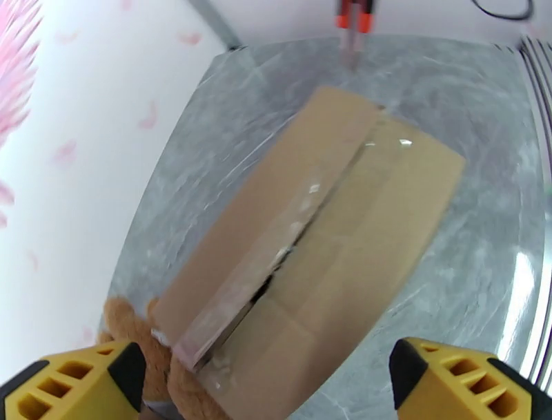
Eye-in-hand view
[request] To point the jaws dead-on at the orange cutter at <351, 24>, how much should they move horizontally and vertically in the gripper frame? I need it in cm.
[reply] It's 6.7cm to the right and 13.6cm up in the gripper's frame.
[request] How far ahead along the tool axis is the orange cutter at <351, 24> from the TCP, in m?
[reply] About 0.189m along the axis.
